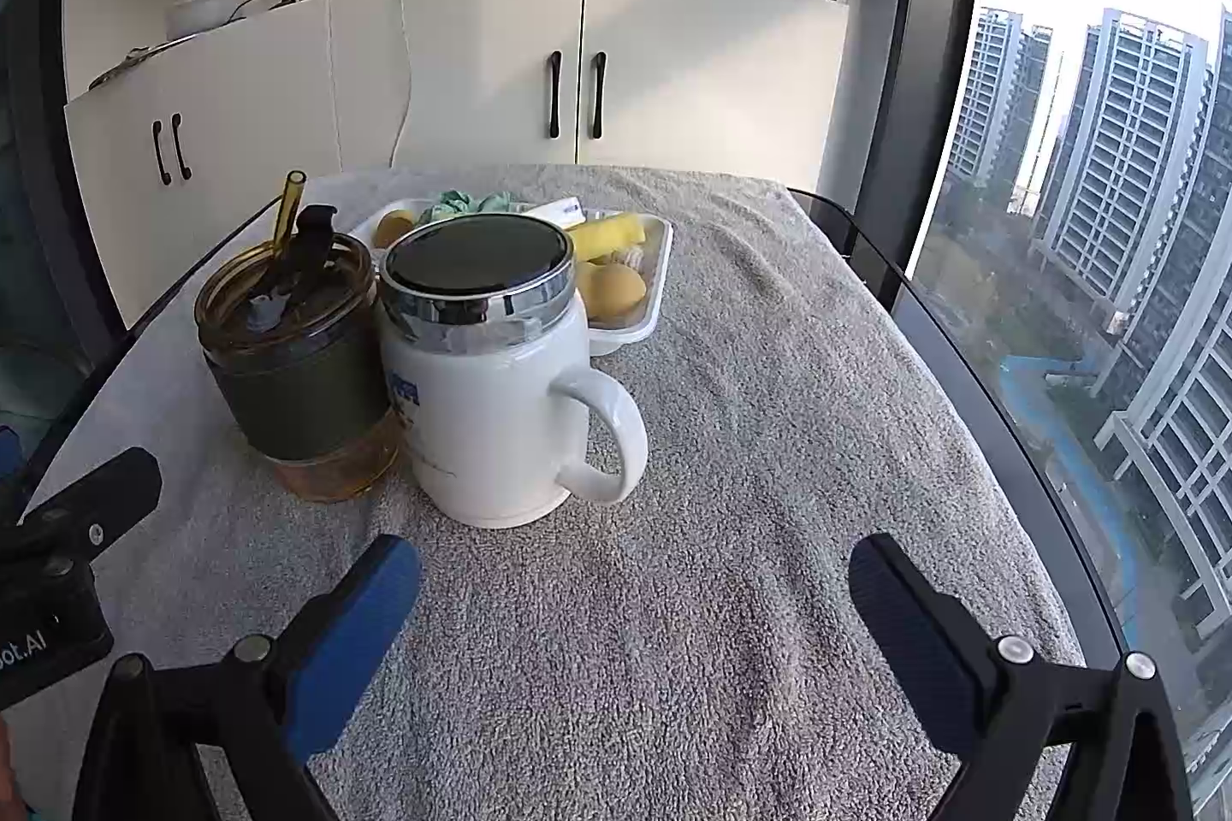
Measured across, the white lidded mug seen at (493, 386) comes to 8 centimetres.
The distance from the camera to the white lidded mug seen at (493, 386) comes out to 18 centimetres.
